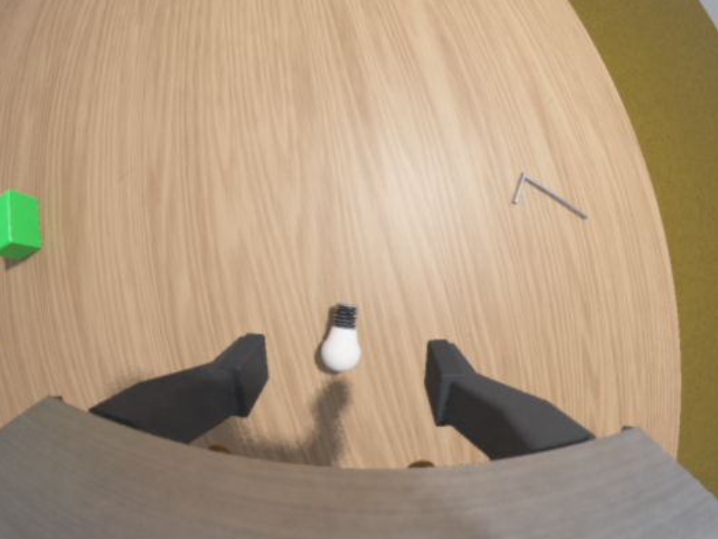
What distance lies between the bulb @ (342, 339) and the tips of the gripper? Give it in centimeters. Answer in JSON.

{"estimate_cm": 7.0}

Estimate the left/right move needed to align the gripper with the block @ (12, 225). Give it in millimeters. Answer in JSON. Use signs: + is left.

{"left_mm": 245}

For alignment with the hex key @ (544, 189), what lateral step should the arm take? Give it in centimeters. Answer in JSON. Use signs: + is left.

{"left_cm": -13.8}

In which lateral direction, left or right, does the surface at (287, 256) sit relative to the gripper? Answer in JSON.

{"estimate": "left"}

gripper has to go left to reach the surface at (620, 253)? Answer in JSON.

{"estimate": false}

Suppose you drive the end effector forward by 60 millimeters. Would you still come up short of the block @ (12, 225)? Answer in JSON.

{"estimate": false}

